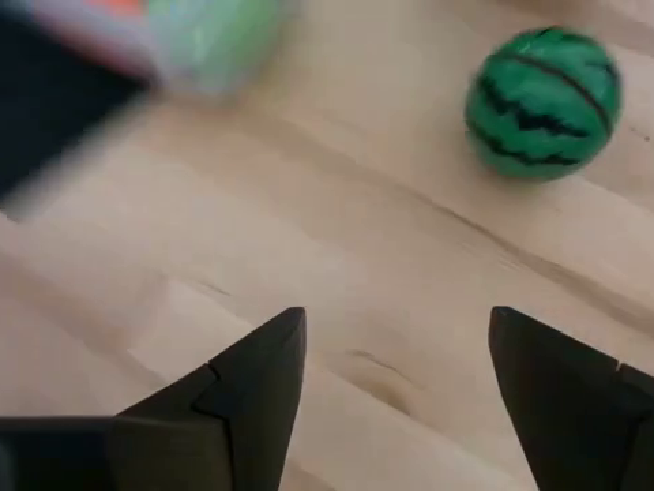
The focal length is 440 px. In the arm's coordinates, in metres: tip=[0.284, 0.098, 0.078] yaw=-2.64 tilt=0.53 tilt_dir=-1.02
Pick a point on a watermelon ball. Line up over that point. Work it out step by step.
Watermelon ball: at (542, 102)
Spot straight below the gripper: (392, 323)
Offset right in the image ≈ 0.051 m
Offset up in the image ≈ 0.077 m
Image right, in the arm's axes = (cos(yaw), sin(yaw)) = (cos(-2.64), sin(-2.64)) = (-0.877, -0.481)
Image up, in the arm's axes = (-sin(yaw), cos(yaw)) = (0.481, -0.877)
Move = offset right · image right + offset up · image up = 0.051 · (-0.877, -0.481) + 0.077 · (0.481, -0.877) = (-0.008, -0.092) m
Target = tip + move = (0.284, 0.098) + (-0.008, -0.092) = (0.276, 0.006) m
Length of the move = √((-0.008)² + (-0.092)²) = 0.092 m
Lined up before moving (within 0.02 m)? 0.092 ≥ 0.02, so no
